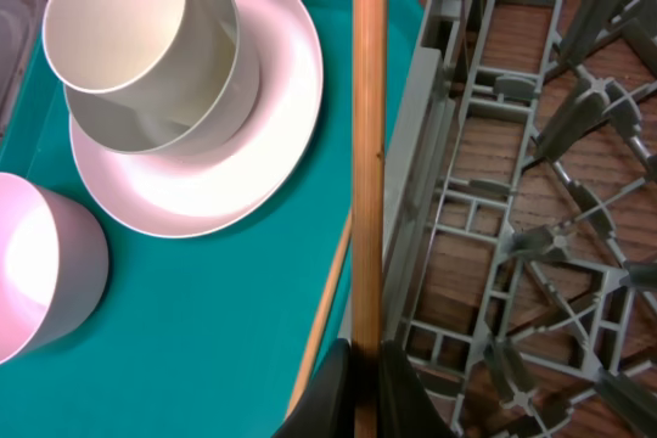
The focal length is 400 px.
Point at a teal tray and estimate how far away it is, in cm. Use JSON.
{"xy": [177, 365], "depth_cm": 25.6}
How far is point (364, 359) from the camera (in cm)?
8.7
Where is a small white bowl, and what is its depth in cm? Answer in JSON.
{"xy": [41, 239], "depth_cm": 27.8}
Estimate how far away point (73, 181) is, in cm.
29.2
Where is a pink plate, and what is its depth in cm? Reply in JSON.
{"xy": [177, 196], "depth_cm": 26.2}
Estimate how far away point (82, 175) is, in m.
0.262
